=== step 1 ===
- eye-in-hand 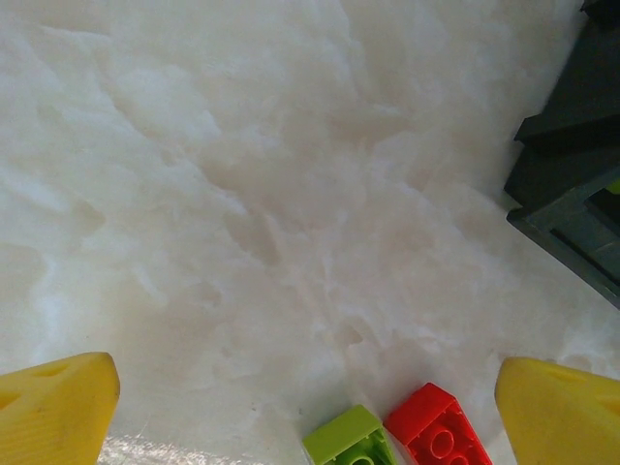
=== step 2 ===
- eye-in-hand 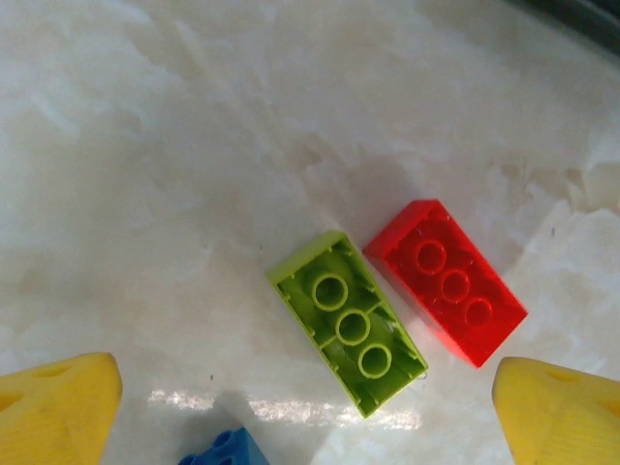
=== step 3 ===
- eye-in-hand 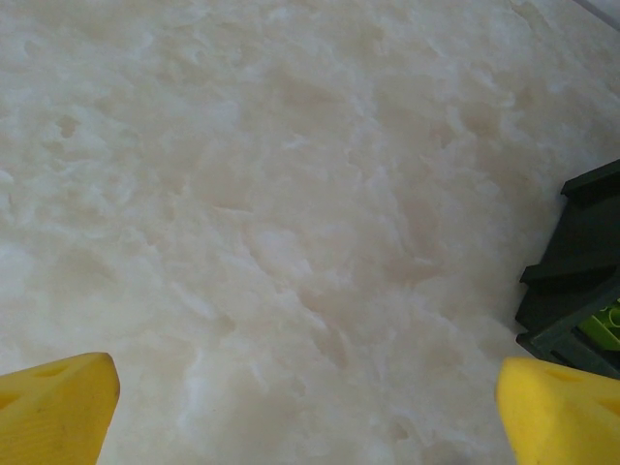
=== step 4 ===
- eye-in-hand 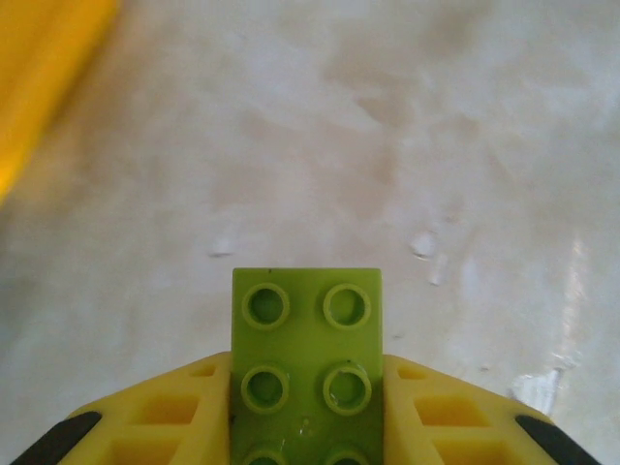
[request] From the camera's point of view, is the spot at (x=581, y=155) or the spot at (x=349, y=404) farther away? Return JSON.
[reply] {"estimate": "spot at (x=581, y=155)"}
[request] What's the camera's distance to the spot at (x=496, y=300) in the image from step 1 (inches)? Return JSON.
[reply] {"estimate_in": 8.1}
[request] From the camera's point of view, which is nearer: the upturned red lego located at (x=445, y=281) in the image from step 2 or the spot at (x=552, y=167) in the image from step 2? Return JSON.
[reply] {"estimate": "upturned red lego located at (x=445, y=281) in the image from step 2"}
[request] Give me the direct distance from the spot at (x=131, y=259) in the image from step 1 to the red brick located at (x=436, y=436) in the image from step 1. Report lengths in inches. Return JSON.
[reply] {"estimate_in": 6.1}
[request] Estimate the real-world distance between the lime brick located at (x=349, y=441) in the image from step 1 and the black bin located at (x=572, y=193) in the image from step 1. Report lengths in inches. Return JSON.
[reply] {"estimate_in": 5.4}
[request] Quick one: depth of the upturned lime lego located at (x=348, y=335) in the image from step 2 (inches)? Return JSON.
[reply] {"estimate_in": 5.6}
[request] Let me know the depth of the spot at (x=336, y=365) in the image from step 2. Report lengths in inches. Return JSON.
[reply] {"estimate_in": 5.4}
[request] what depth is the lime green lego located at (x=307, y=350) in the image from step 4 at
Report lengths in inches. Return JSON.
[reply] {"estimate_in": 3.1}
